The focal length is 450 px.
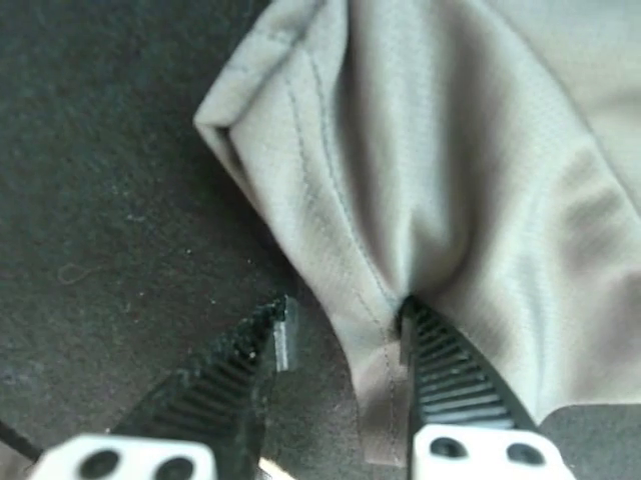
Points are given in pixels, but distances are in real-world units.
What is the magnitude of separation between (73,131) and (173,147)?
26mm

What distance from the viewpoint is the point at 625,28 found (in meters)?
0.104

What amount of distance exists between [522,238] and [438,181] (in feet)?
0.088

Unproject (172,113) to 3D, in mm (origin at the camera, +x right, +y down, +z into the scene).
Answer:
(-41, -33, 116)

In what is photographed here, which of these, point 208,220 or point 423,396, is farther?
point 208,220

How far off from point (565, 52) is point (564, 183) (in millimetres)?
31

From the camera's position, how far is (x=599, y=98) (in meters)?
0.109

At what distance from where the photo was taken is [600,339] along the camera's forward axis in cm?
12.9

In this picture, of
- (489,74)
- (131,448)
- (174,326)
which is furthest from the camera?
(174,326)

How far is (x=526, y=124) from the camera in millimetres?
108

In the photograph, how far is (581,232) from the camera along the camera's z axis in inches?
4.78

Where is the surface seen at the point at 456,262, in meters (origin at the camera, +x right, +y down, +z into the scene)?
(0.034, 0.006, 0.126)

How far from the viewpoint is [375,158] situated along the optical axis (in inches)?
4.51

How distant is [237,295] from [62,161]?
0.199 ft

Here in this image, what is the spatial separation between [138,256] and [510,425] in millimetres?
108

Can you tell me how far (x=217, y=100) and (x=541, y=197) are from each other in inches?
3.35

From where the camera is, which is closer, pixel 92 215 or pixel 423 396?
pixel 423 396

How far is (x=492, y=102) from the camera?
0.354ft

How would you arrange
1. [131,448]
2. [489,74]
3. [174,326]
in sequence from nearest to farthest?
1. [131,448]
2. [489,74]
3. [174,326]

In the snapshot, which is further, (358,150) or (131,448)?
(358,150)

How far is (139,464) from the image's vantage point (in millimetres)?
71

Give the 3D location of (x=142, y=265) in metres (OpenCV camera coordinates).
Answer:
(-0.057, 0.008, 0.136)

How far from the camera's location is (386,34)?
104 millimetres
